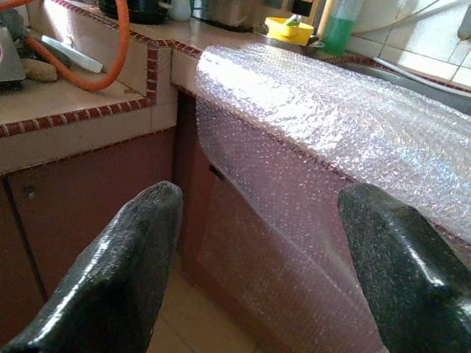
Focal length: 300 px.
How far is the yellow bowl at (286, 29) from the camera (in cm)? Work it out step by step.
Actual size ≈ 9.1 cm
Endpoints: (268, 26), (310, 35)
Size in the image = √((310 − 268)² + (35 − 26)²) = 43 px
Distance = focal length × actual size / size in the image = 300 × 9.1 / 43 = 63.5 cm
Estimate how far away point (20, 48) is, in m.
0.56
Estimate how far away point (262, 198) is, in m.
0.55
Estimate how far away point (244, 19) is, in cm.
77.0
